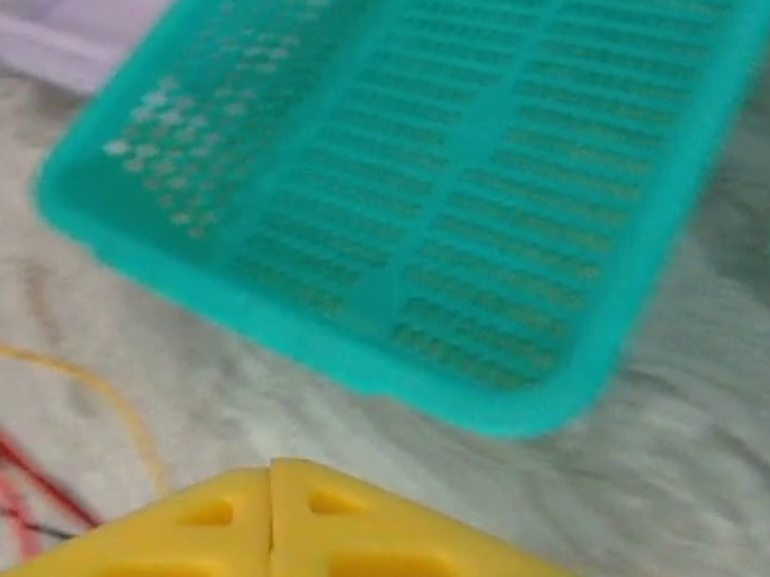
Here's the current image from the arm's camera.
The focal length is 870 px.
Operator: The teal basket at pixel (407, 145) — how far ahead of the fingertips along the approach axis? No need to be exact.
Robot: 14 in
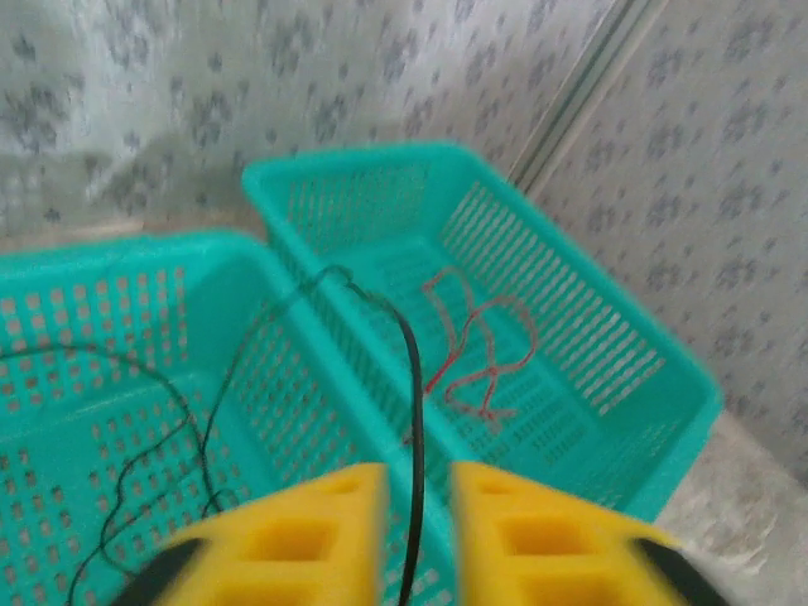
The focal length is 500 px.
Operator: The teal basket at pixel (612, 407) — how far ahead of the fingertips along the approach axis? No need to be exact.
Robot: 12 in
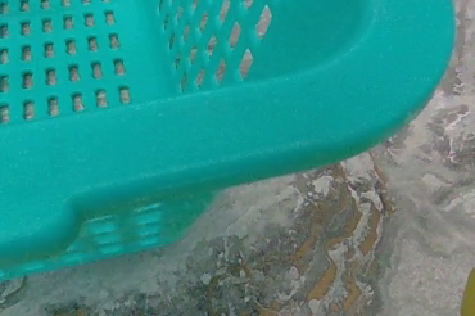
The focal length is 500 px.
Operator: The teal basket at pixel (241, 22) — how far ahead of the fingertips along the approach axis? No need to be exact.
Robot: 2 in
